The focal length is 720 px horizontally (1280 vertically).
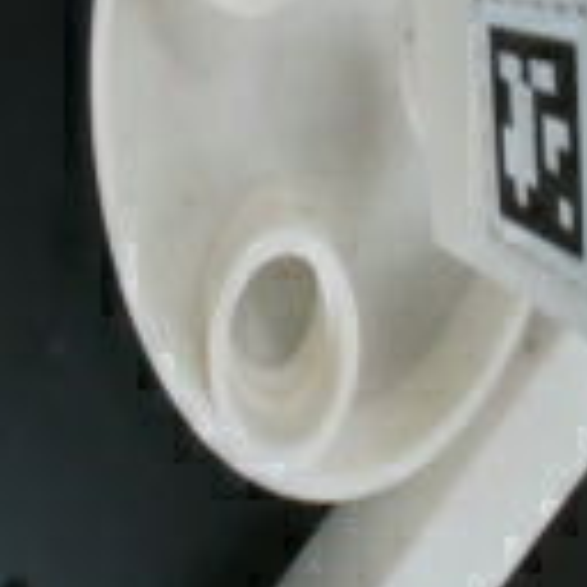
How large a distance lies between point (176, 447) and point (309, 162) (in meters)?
0.054

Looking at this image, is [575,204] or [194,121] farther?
[194,121]

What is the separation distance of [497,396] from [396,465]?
26 mm

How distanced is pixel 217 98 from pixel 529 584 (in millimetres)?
121

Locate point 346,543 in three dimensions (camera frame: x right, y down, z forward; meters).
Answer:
(0.013, 0.036, 0.185)

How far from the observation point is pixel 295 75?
0.543ft

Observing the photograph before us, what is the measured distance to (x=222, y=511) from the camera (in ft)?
0.624

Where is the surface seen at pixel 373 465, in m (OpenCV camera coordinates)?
(0.018, 0.022, 0.162)

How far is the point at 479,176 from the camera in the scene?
0.138 metres

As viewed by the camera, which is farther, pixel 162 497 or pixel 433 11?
pixel 162 497

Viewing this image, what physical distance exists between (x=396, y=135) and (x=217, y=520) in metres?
0.073

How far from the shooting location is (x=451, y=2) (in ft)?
0.449

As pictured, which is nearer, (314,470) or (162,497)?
(314,470)

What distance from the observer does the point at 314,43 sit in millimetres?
165

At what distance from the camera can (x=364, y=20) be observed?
166 mm

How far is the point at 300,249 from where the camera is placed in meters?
0.152

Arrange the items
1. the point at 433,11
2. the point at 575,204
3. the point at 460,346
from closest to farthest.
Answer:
1. the point at 575,204
2. the point at 433,11
3. the point at 460,346

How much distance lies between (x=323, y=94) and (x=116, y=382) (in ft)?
0.211

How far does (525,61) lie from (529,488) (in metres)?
0.069

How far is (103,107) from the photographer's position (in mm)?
139

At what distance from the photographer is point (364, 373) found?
180 millimetres

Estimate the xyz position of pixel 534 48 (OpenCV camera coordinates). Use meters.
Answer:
(0.040, -0.023, 0.119)

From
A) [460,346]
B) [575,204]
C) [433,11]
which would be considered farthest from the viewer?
[460,346]
